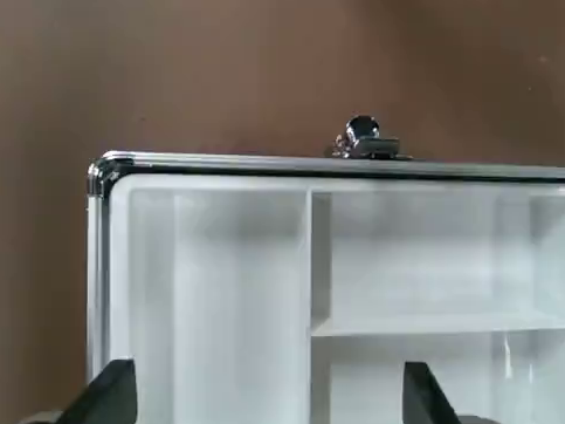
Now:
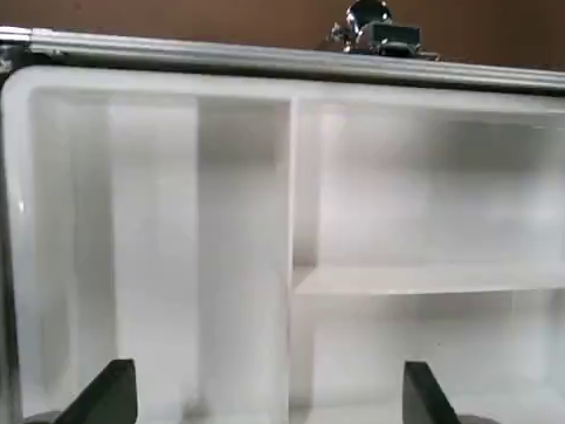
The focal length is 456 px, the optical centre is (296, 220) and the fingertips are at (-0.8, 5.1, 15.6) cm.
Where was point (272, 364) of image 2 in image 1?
[297, 398]
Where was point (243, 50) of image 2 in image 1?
[273, 160]
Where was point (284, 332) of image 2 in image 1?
[306, 369]
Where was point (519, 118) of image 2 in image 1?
[480, 199]
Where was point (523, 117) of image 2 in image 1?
[483, 197]
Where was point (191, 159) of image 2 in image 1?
[235, 236]
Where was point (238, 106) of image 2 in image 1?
[268, 195]
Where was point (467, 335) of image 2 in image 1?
[460, 375]
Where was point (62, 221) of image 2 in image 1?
[141, 285]
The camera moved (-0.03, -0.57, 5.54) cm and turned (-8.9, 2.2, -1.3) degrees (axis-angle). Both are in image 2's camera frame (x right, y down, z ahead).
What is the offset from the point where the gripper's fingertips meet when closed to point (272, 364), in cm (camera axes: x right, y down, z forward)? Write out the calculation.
Same point in image 1: (297, 398)
Lens distortion: small
Without the rotation = (297, 398) rotated by (8.9, -2.2, 1.3) degrees = (277, 320)
Shift in y = 320 - 364 = -44 px
Pixels from centre = 320 - 220 = 100 px
Depth = (focal length · move down - pixels from centre · move ahead) / shift = (456 · (-0.57) - 100 · 5.54) / (-44) = (-259.92 - 554) / (-44) = -813.92 / (-44) = 18.5 cm
Right of the camera = (x - centre x) · depth / focal length = (272 - 296) · 18.5 / 456 = -1.0 cm
Down from the camera = (y - centre y) · depth / focal length = (364 - 220) · 18.5 / 456 = 5.8 cm
Offset = (right, down, depth) - fingertips = (-1.0, 5.8, 18.5) - (-0.8, 5.1, 15.6) = (-0.2, 0.7, 2.9) cm
Would closing now pinch that exact spot? no
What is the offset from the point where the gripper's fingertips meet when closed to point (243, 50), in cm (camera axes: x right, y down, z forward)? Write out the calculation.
Same point in image 1: (273, 160)
Lens distortion: small
Without the rotation = (273, 160) rotated by (8.9, -2.2, 1.3) degrees = (257, 85)
Shift in y = 85 - 50 = 35 px
Pixels from centre = 85 - 220 = -135 px
Depth = (focal length · move down - pixels from centre · move ahead) / shift = (456 · (-0.57) - (-135) · 5.54) / 35 = (-259.92 - (-747.9)) / 35 = 487.98 / 35 = 13.9 cm
Right of the camera = (x - centre x) · depth / focal length = (243 - 296) · 13.9 / 456 = -1.6 cm
Down from the camera = (y - centre y) · depth / focal length = (50 - 220) · 13.9 / 456 = -5.2 cm
Offset = (right, down, depth) - fingertips = (-1.6, -5.2, 13.9) - (-0.8, 5.1, 15.6) = (-0.8, -10.3, -1.7) cm
Would closing now pinch that exact spot? no
